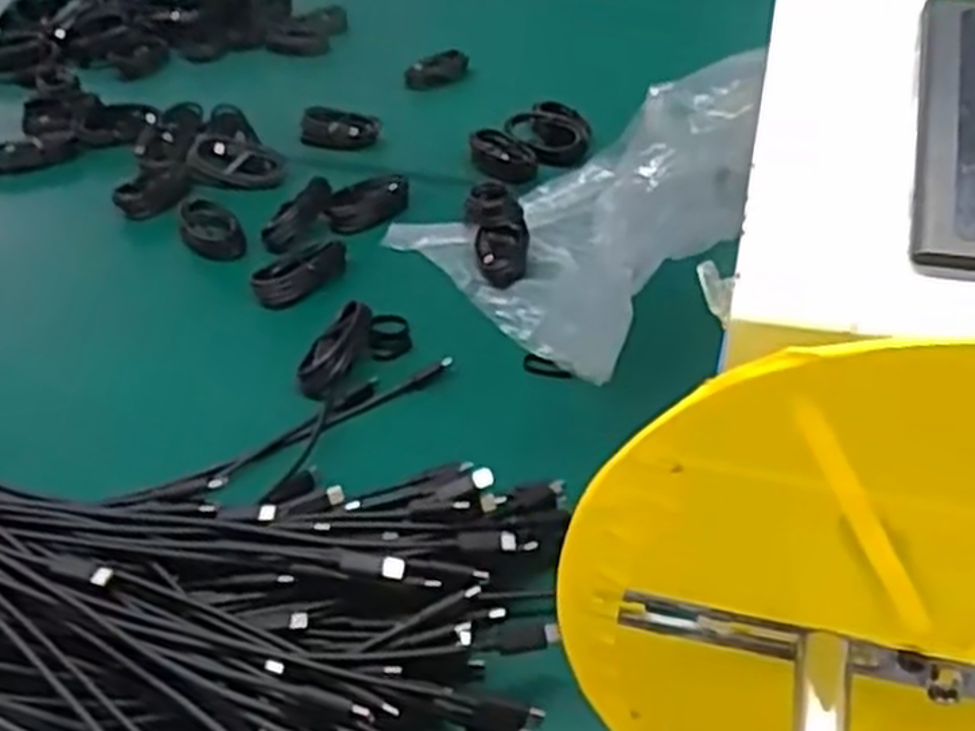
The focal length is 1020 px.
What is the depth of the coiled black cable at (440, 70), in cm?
104.2
